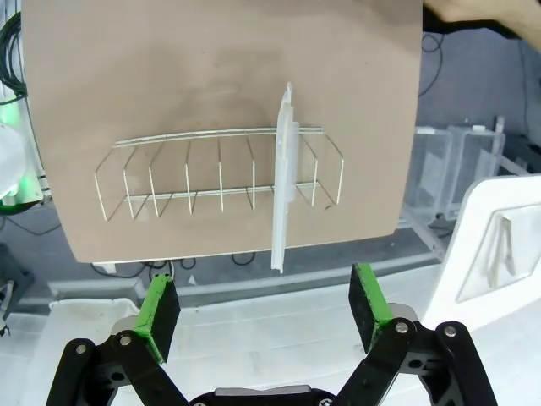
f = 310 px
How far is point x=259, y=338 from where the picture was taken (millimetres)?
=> 1475
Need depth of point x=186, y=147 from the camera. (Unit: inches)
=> 16.5
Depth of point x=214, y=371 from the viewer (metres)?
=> 1.321
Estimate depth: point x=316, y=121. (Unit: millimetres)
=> 427
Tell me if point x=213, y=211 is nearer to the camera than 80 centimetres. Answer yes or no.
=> yes
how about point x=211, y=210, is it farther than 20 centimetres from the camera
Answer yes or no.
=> yes
